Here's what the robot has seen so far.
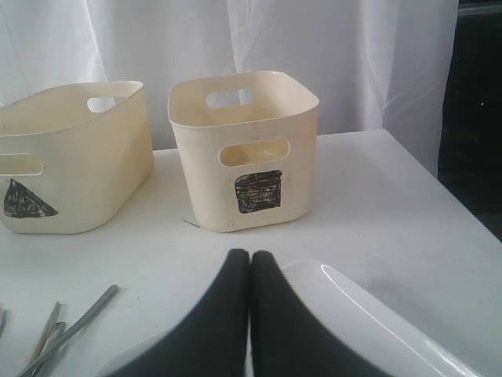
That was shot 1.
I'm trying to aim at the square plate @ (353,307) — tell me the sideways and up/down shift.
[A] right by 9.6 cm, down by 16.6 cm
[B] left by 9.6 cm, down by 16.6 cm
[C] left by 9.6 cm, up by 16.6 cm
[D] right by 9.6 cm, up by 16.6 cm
[A] right by 9.6 cm, down by 16.6 cm

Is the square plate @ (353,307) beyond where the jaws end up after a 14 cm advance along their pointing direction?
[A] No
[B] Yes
[B] Yes

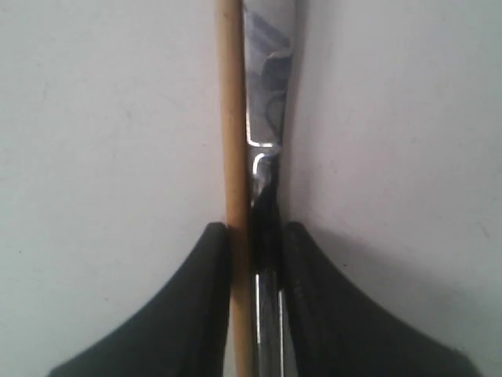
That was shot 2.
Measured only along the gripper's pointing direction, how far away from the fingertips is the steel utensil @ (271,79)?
0.6 cm.

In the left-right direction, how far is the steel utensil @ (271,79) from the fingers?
Right by 0.7 cm.

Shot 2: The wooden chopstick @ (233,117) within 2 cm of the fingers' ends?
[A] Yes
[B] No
[B] No

